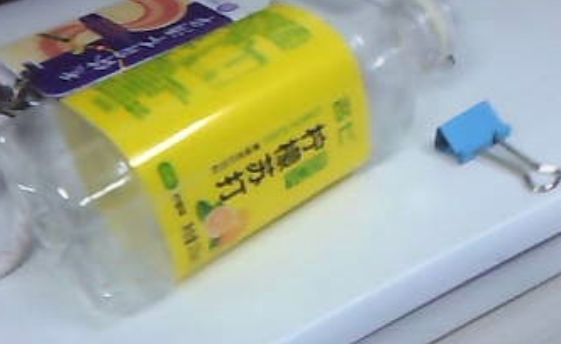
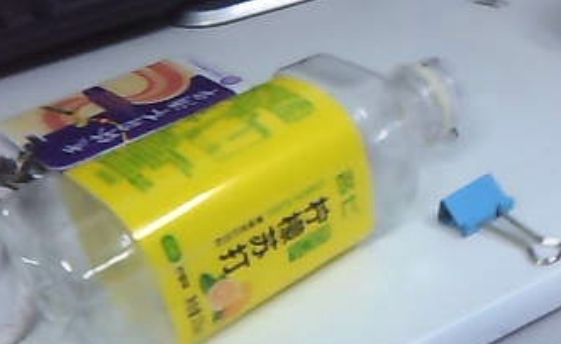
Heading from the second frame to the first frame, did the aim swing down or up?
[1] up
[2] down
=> 2
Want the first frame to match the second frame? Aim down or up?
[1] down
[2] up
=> 2
